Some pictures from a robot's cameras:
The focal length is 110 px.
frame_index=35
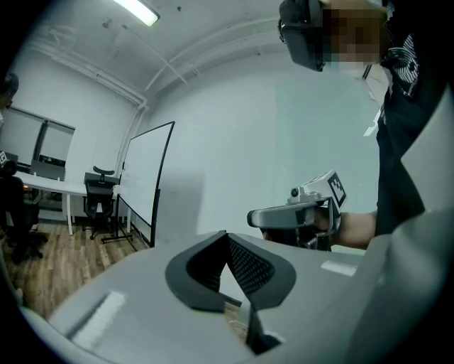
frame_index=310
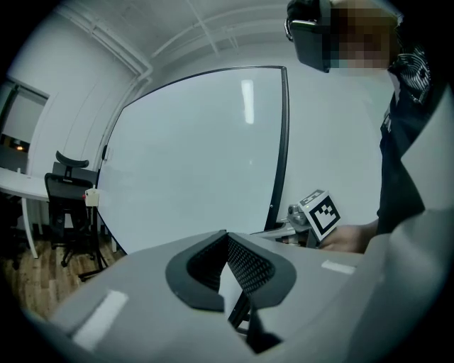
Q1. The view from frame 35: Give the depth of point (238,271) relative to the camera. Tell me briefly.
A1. The distance from the camera to point (238,271) is 0.079 m.

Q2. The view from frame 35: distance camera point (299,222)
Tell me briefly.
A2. From the lens, point (299,222) is about 0.133 m away.

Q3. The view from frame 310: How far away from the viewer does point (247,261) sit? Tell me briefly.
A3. In camera coordinates, point (247,261) has a depth of 0.072 m.

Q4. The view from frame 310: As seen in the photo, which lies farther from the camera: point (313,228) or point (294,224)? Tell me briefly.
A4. Of point (313,228) and point (294,224), the camera is farther from point (294,224).

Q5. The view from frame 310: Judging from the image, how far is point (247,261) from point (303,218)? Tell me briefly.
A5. A string stretched from point (247,261) to point (303,218) would measure 0.161 m.

